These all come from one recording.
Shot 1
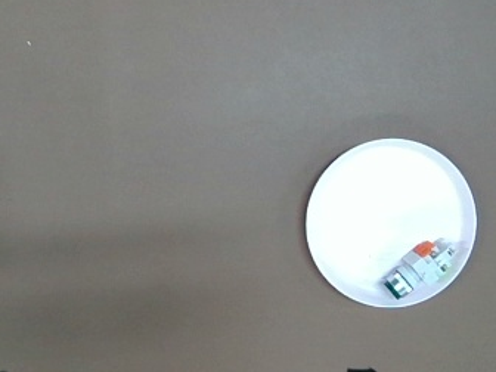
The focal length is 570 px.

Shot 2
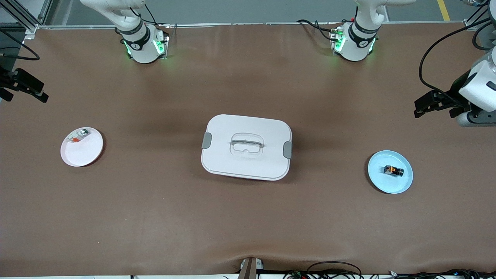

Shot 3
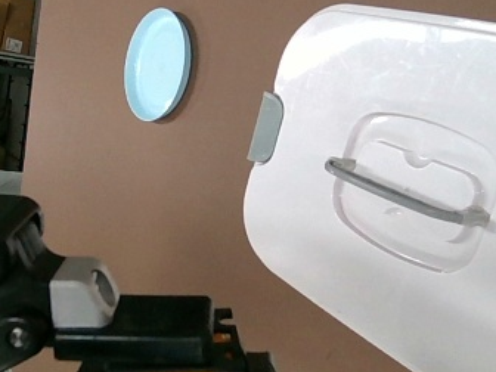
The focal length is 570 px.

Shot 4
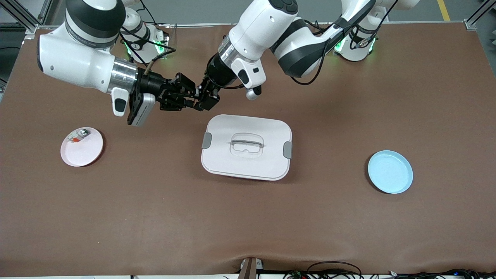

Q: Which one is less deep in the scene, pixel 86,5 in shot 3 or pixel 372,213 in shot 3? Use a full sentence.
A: Between pixel 86,5 in shot 3 and pixel 372,213 in shot 3, the lens is nearest to pixel 372,213 in shot 3.
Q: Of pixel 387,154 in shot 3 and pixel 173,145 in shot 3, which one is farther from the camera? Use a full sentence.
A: Seen from the camera, of pixel 173,145 in shot 3 and pixel 387,154 in shot 3 the further one is pixel 173,145 in shot 3.
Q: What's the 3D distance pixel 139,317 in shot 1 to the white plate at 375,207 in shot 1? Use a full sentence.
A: The Euclidean distance from pixel 139,317 in shot 1 to the white plate at 375,207 in shot 1 measures 293 mm.
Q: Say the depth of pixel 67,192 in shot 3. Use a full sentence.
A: Relative to the camera, pixel 67,192 in shot 3 sits at a depth of 1235 mm.
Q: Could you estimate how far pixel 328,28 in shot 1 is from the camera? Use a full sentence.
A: Measured from the camera, pixel 328,28 in shot 1 is 629 mm away.
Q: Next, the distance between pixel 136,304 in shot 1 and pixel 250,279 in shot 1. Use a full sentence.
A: The segment joining pixel 136,304 in shot 1 and pixel 250,279 in shot 1 has a length of 132 mm.
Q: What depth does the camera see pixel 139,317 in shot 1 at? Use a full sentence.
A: Pixel 139,317 in shot 1 appears at a camera distance of 648 mm.
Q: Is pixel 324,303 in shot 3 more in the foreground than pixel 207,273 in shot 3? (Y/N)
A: Y
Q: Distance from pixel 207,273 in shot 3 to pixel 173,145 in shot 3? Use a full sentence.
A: As the crow flies, pixel 173,145 in shot 3 to pixel 207,273 in shot 3 is 219 mm.
